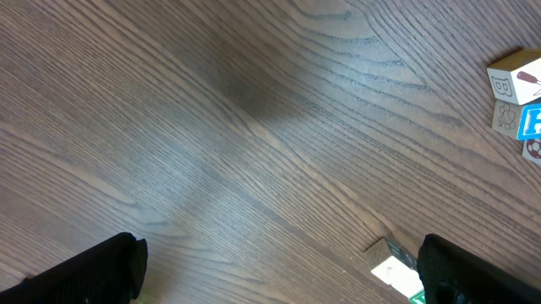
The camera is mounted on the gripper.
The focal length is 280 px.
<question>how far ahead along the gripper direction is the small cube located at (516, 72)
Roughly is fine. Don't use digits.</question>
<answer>one hundred forty-two millimetres</answer>
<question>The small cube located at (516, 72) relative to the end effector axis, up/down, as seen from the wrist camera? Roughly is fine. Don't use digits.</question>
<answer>up thirty-six millimetres</answer>
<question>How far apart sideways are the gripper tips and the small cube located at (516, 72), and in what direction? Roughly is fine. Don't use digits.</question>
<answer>right one hundred eighty-six millimetres</answer>
